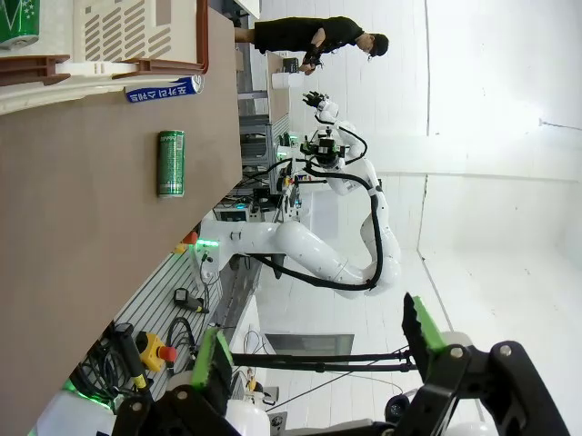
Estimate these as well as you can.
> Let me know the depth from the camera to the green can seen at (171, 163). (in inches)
The camera is 24.0 in from the green can seen at (171, 163).
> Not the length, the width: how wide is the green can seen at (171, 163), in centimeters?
I'd put it at 5.6 cm.
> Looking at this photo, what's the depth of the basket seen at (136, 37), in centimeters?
It's 33.0 cm away.
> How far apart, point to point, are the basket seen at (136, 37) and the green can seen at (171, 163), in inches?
About 12.0 in.
